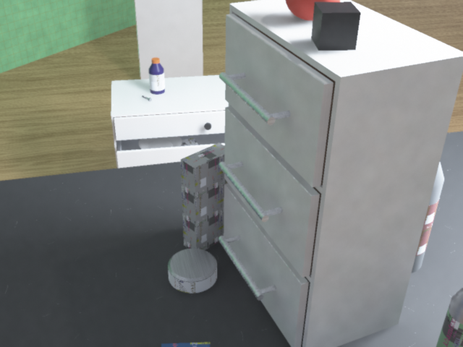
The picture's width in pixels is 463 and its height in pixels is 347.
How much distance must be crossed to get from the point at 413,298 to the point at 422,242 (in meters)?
0.10

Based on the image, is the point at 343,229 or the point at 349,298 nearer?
the point at 343,229

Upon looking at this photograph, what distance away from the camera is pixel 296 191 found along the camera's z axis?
0.72 metres

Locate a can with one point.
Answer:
[192, 270]

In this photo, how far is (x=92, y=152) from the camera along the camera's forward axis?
267.8 cm

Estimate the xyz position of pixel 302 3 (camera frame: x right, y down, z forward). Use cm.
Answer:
(9.1, -22.0, 71.8)

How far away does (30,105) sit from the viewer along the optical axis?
3.10 m

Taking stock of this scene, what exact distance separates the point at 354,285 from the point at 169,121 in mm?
1307

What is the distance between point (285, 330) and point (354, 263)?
6.56 inches

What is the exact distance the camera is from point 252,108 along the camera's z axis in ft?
2.31

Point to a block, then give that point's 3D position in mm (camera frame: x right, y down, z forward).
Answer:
(335, 25), at (120, -171, 643)

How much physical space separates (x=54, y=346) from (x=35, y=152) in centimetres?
197.5

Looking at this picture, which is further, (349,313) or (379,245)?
(349,313)

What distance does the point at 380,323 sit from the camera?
34.45 inches

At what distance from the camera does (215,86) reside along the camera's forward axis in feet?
7.14

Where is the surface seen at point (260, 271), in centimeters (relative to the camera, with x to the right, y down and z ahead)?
(4.7, 15.8, 89.5)

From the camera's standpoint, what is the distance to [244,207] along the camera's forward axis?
91.1 centimetres

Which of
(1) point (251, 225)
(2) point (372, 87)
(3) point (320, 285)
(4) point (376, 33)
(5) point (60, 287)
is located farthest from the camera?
(5) point (60, 287)

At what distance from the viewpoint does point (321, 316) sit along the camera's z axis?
80.0cm
